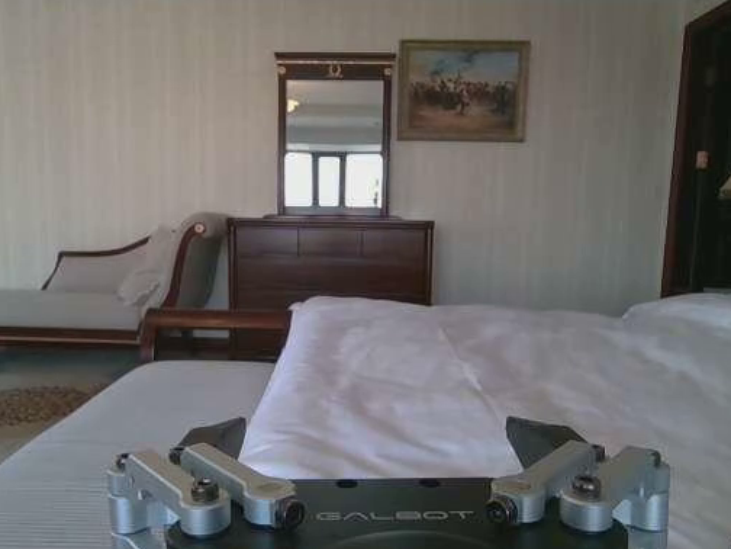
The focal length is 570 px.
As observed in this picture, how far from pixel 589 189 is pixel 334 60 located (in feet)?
5.905

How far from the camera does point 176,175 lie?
143.69 inches

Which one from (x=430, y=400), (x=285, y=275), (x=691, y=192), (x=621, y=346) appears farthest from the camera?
(x=691, y=192)

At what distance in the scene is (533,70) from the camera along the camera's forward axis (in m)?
3.645

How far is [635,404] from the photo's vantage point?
80.2 centimetres

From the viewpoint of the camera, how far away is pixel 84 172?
363.4 centimetres

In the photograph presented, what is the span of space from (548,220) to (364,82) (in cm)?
145.5

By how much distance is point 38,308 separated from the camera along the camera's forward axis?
2.971m

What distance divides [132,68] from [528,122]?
251.1 cm

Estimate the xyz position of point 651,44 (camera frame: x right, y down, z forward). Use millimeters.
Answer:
(1772, -1422, 3644)

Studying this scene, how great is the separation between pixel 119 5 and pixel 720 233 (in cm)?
395.5

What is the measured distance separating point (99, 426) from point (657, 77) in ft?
12.413

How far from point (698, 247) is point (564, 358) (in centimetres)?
307.2

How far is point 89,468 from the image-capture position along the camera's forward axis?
0.936 m

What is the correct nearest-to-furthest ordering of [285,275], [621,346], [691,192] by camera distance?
[621,346]
[285,275]
[691,192]

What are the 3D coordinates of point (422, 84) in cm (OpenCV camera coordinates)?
(35.5, -117.5, 362.5)

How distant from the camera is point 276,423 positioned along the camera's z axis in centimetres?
69.9

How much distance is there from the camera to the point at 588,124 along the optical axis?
3.678m

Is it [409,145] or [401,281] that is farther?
[409,145]

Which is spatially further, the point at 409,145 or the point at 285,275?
the point at 409,145

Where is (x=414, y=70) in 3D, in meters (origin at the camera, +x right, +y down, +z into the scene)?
(0.300, -1.262, 3.615)

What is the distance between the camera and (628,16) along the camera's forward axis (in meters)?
3.629
